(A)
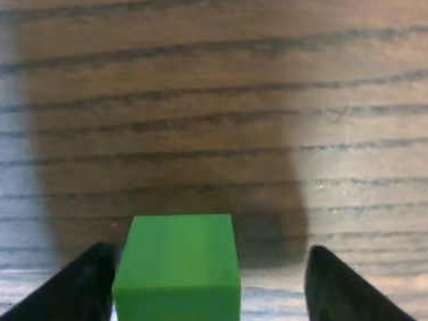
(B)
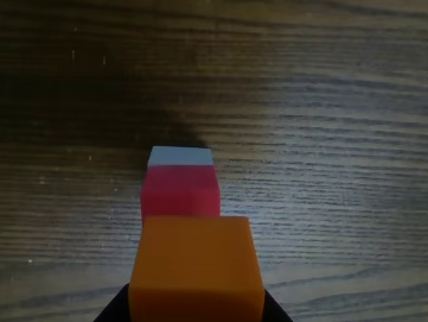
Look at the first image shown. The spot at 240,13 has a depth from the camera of 8.3 cm.
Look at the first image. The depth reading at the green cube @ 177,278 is 7.3 cm.
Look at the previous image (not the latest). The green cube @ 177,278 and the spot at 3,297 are 7.0 cm apart.
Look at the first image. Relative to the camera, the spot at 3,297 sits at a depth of 11.0 cm.
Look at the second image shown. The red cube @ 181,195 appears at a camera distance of 12.3 cm.
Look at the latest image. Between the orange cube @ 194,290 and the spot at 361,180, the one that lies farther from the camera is the spot at 361,180.
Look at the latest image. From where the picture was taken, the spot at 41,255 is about 17.9 cm away.
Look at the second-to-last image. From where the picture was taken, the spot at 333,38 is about 8.7 cm away.
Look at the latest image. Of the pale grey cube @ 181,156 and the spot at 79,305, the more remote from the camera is the spot at 79,305.
